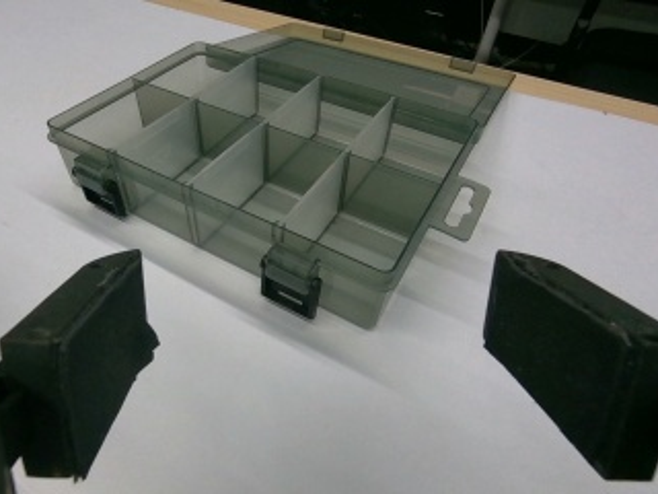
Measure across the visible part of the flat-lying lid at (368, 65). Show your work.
Actual size ≈ 21.2 cm
Edges: (248, 36), (497, 98)
Size in the image = √((497 − 248)² + (98 − 36)²) = 257 px
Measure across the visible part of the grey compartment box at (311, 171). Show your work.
Actual size ≈ 22.3 cm
Edges: (60, 114), (483, 210)
Size in the image = √((483 − 60)² + (210 − 114)²) = 434 px
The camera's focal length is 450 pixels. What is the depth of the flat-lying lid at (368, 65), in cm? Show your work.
Depth = focal length × actual size ÷ size in the image = 450 × 21.2 ÷ 257 = 37.1 cm
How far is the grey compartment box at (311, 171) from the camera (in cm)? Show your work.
Depth = focal length × actual size ÷ size in the image = 450 × 22.3 ÷ 434 = 23.1 cm
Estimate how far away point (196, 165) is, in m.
0.277
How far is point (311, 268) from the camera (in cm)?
17.9
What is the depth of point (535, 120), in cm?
31.8
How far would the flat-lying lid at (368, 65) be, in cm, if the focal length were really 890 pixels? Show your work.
Depth = focal length × actual size ÷ size in the image = 890 × 21.2 ÷ 257 = 73.4 cm
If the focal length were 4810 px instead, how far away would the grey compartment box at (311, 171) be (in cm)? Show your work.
Depth = focal length × actual size ÷ size in the image = 4810 × 22.3 ÷ 434 = 247.1 cm
